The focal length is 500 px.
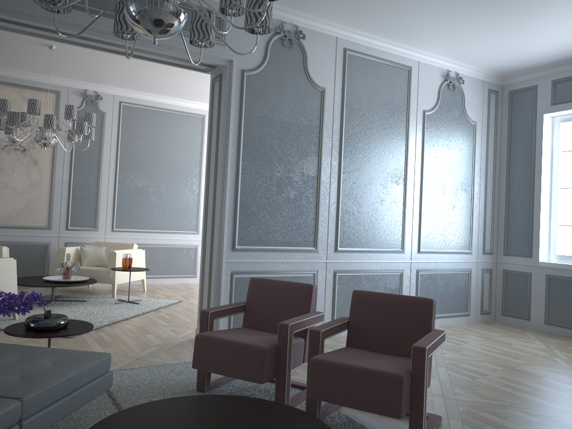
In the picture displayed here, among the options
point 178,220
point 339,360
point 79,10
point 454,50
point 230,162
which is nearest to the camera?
point 339,360

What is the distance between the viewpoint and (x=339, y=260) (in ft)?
14.5

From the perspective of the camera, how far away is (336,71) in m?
4.42

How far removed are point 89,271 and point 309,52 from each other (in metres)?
3.65

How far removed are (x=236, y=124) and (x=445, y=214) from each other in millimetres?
2507

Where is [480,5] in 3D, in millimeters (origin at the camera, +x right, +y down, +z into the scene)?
(1513, -1559, 3861)

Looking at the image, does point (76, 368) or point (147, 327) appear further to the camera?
point (147, 327)

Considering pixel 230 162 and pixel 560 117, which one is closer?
pixel 230 162

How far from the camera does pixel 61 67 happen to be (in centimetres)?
607

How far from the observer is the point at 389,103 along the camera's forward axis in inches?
187

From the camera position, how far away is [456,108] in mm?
5234

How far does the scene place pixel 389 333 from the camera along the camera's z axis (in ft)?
8.55

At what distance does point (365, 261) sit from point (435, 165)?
1.32 m

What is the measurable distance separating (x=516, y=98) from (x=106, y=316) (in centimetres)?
488

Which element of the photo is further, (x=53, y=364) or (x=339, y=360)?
(x=339, y=360)

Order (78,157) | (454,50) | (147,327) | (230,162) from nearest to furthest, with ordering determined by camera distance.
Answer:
(230,162) < (147,327) < (454,50) < (78,157)

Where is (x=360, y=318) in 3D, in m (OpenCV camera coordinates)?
(0.41, 0.61, 2.70)

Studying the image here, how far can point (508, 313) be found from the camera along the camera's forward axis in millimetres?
5412

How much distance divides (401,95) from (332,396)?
132 inches

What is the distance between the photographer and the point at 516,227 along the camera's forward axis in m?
5.39

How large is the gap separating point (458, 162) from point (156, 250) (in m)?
4.36

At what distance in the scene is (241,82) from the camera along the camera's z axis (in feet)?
12.9

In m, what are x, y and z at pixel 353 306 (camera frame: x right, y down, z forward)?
(0.37, 0.56, 2.73)
